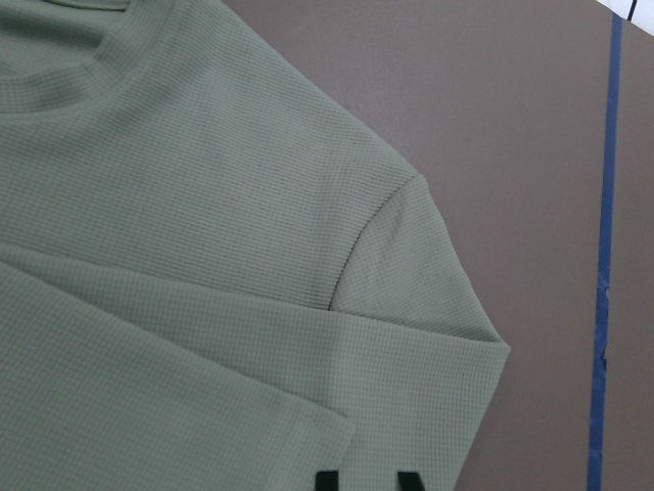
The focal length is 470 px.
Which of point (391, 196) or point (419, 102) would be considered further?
point (419, 102)

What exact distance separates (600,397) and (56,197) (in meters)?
0.301

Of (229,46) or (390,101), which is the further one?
(390,101)

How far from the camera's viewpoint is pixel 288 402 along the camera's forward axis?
0.680ft

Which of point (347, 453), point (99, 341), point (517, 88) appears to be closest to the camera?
point (99, 341)

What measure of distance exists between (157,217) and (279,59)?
0.351 feet

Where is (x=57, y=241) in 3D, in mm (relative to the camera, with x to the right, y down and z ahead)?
(-110, -1, 192)

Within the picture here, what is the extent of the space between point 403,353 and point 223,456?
0.095 metres

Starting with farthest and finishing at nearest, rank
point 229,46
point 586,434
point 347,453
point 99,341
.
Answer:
point 586,434, point 229,46, point 347,453, point 99,341

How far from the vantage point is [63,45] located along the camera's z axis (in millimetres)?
213

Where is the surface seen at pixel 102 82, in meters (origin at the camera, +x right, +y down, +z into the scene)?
(-0.102, -0.073, 0.214)

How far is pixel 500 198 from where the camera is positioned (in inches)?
11.11

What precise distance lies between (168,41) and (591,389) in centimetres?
29.6

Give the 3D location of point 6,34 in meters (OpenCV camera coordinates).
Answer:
(-0.140, -0.092, 0.205)

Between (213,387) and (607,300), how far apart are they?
24.2cm

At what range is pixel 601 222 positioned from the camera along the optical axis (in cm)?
30.7

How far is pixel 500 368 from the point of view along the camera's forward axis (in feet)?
0.797

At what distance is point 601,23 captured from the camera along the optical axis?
36.0 cm

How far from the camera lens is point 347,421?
214 millimetres

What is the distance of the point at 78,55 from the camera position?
0.215 metres

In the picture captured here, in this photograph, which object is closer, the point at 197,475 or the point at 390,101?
the point at 197,475

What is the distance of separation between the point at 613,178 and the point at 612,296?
84mm

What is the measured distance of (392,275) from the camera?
0.243 meters
